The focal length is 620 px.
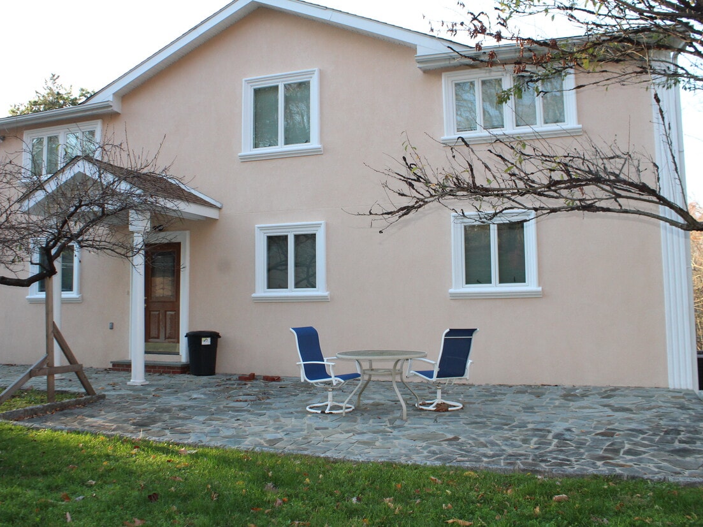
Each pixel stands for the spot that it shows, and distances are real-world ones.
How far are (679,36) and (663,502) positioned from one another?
10.2 ft

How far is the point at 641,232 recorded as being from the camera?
32.1 feet

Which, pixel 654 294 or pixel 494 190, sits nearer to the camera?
pixel 494 190

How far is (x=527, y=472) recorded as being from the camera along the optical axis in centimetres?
499

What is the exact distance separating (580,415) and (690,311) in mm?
3306

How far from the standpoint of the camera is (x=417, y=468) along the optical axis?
16.9ft

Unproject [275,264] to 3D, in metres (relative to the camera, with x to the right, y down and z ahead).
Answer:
(-1.43, 0.02, 11.62)

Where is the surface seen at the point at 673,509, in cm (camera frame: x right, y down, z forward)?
(211, 161, 414)

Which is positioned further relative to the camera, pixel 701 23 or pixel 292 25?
pixel 292 25

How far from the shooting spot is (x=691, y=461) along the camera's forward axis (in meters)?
5.25

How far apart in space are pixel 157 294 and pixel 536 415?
7998 millimetres

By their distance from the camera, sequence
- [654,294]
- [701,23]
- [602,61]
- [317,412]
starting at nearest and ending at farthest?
1. [701,23]
2. [602,61]
3. [317,412]
4. [654,294]

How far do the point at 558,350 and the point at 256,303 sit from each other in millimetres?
5311

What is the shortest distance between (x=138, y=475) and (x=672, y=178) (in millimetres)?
8671

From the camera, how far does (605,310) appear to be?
386 inches

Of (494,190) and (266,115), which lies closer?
(494,190)

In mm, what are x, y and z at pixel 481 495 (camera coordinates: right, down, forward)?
(918, 1640, 4430)

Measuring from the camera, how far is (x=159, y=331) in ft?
40.5

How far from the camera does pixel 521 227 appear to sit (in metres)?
10.3

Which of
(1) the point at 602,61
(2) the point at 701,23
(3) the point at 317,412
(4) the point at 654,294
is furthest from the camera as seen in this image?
(4) the point at 654,294

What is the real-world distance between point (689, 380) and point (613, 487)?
19.1 feet

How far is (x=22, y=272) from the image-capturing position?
1371 cm

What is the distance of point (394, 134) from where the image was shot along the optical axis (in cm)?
1094
